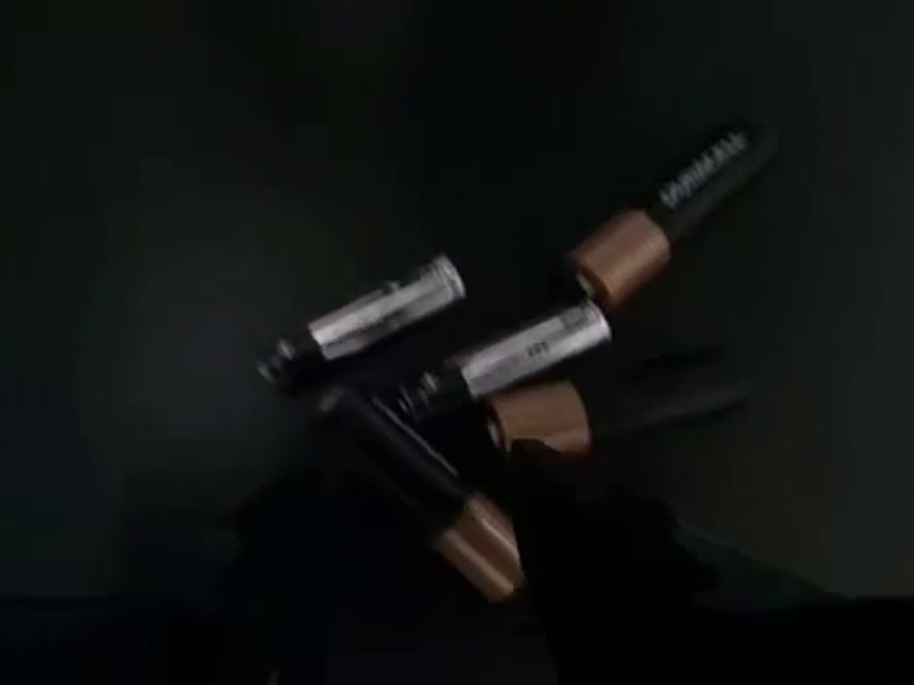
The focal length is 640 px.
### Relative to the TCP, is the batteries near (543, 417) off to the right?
Yes.

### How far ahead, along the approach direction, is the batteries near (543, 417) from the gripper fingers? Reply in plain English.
In the pointing direction, the distance still to close between the jaws and the batteries near (543, 417) is 14 millimeters.

